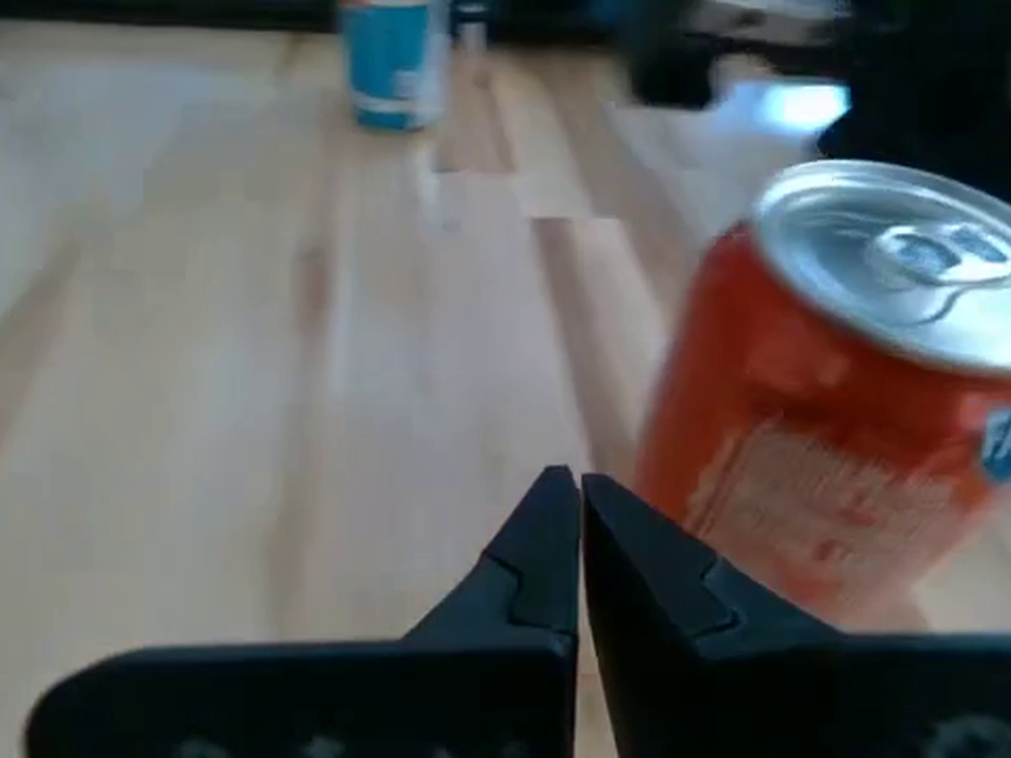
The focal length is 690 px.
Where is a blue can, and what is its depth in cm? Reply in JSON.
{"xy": [403, 38], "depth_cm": 32.9}
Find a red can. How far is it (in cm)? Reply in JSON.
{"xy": [896, 314], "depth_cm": 11.1}
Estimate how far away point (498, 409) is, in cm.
23.9
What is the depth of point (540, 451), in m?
0.228
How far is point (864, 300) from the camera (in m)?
0.112
